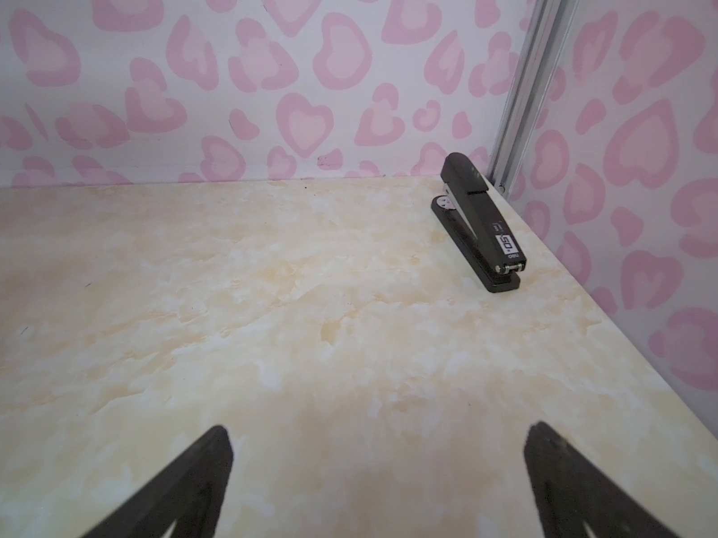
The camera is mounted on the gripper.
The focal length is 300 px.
camera range to pixel column 670, row 102 (metres): 0.250
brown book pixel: Not in the image
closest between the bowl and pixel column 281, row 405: No bowl visible
